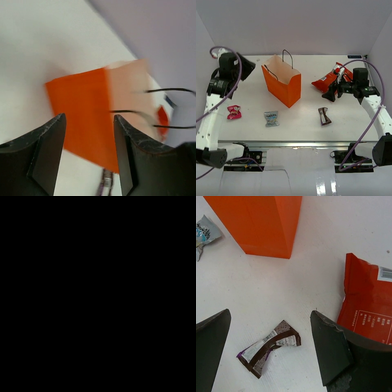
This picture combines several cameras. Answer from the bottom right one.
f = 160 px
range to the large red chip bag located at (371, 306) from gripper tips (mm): 185
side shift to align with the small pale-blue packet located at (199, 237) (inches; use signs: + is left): 7.8
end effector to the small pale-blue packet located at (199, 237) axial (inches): 11.8
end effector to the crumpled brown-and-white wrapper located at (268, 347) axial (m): 0.034
